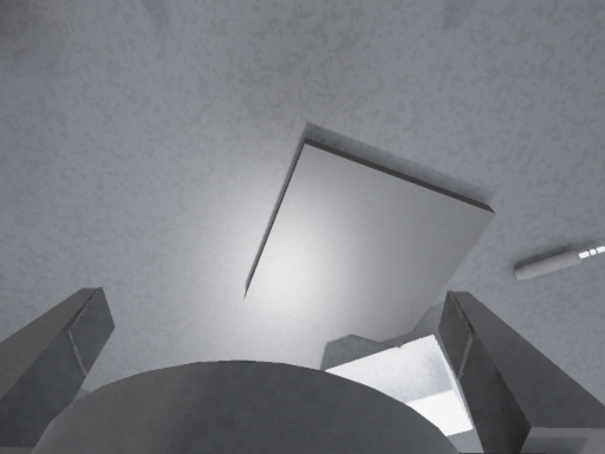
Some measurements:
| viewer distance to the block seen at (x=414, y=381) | 0.236 m. |
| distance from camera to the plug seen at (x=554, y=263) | 0.218 m. |
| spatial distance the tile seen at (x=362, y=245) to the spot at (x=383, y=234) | 0.013 m. |
